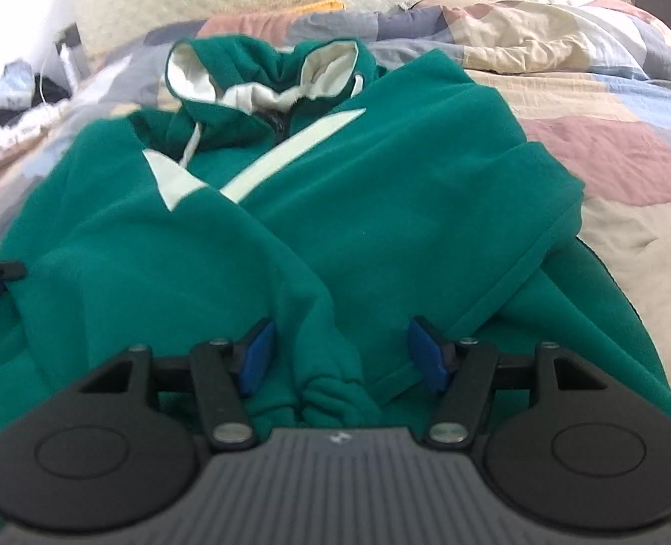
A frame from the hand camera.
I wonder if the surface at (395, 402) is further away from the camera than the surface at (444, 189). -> no
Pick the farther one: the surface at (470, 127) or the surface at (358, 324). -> the surface at (470, 127)
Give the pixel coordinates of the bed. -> (634, 239)
